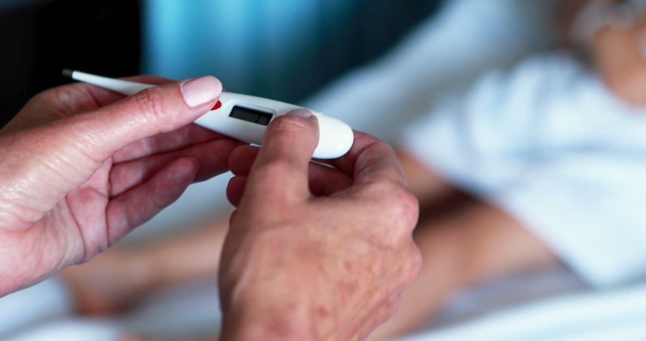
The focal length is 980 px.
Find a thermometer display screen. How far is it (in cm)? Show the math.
Pixel: (250, 115)
Edge pixels: (231, 111), (271, 119)
Apparent size = √((271 − 231)² + (119 − 111)²) = 41 px
Actual size ≈ 1.7 cm
Distance from the camera = focal length × actual size / apparent size = 980 × 1.7 / 41 = 40.6 cm
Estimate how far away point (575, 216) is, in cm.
52.1
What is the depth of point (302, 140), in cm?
35.6
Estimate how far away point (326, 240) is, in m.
0.337
